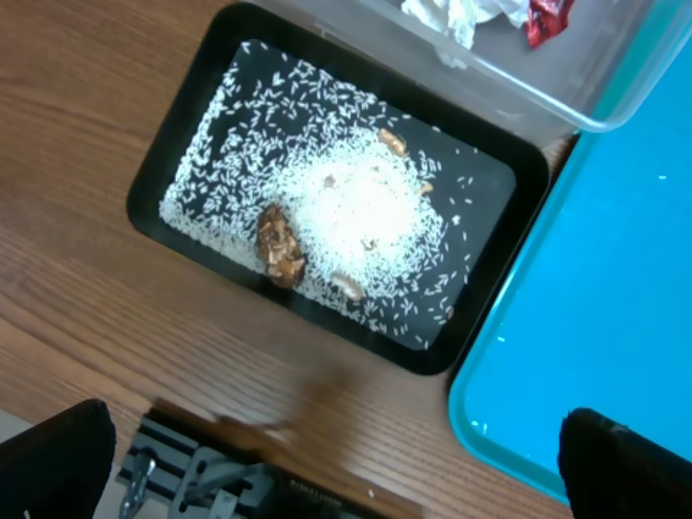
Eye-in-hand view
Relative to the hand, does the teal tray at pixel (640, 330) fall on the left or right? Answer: Right, judging by the image.
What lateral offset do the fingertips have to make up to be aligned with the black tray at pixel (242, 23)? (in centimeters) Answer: Roughly 7.3 centimeters to the left.
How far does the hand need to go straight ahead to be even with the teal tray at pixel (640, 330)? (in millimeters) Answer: Roughly 238 millimeters.
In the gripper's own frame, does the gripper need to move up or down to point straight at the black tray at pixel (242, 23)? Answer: Move up.
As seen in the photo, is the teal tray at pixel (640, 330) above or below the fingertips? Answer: In the photo, the teal tray at pixel (640, 330) is above the fingertips.
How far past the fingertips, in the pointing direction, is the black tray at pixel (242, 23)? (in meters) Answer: Close to 0.326 meters.
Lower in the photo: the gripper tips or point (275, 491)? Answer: In the photo, point (275, 491) appears lower than the gripper tips.
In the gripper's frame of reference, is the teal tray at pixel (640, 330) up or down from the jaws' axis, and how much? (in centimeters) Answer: Move 14.1 centimeters down.
